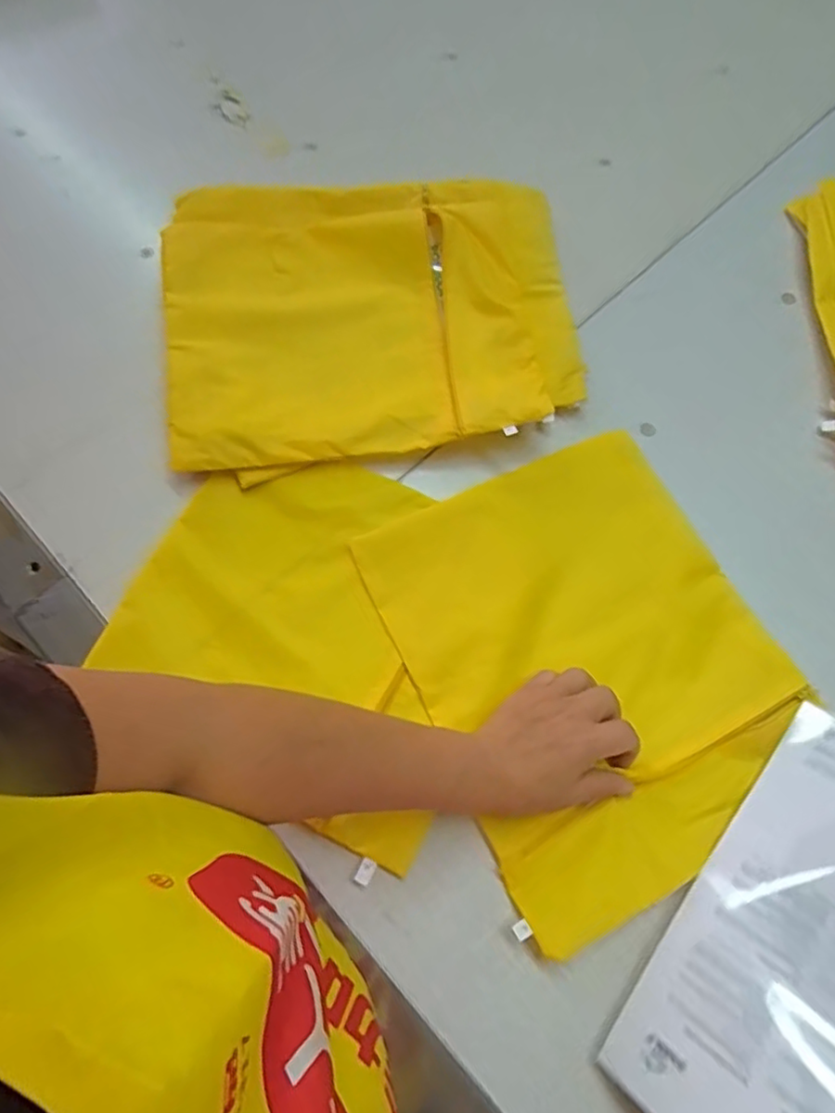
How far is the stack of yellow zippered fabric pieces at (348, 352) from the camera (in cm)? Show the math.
Endpoints: (162, 333), (574, 333)
Physical size ~ 38.5 cm
Apparent size = 574 - 162 = 412 px
Focal length ~ 620 px
Depth = focal length * physical size / apparent size = 620 * 38.5 / 412 = 57.9 cm
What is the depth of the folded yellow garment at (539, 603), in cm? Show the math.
Endpoints: (499, 475), (689, 880)
Physical size ~ 34.7 cm
Apparent size = sqrt((689 - 499)**2 + (880 - 475)**2) = 447 px
Depth = focal length * physical size / apparent size = 620 * 34.7 / 447 = 48.1 cm
